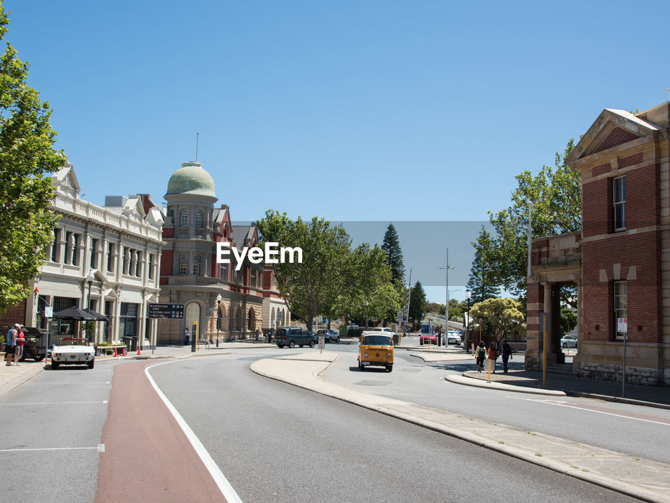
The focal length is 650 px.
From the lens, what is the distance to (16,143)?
62.5ft

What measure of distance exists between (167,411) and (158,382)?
8.40 meters

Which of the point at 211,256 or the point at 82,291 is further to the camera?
the point at 211,256

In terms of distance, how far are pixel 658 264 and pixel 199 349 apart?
39.3 m

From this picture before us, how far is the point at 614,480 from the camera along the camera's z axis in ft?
27.4

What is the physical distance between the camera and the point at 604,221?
1097 inches

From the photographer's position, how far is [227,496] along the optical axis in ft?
24.2

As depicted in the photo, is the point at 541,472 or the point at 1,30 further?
the point at 1,30

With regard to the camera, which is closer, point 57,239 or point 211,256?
point 57,239

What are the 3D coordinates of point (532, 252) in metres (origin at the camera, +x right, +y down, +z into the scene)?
(10.95, 0.08, 36.49)

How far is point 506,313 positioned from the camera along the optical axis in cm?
5304

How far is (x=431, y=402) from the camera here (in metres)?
18.3

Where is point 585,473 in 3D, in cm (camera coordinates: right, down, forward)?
(334, 296, 876)

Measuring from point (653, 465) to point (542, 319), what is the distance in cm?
1559

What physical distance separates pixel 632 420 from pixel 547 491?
9.15m

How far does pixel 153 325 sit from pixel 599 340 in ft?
123

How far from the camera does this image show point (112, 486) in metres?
7.85

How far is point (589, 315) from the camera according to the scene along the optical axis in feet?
93.2

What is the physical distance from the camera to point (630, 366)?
25699 mm

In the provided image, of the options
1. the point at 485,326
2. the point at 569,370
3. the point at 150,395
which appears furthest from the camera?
the point at 485,326

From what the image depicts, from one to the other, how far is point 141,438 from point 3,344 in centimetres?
2773

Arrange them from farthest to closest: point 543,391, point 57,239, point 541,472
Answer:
point 57,239
point 543,391
point 541,472

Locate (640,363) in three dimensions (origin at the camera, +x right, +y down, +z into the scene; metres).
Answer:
(11.67, 4.29, 25.17)
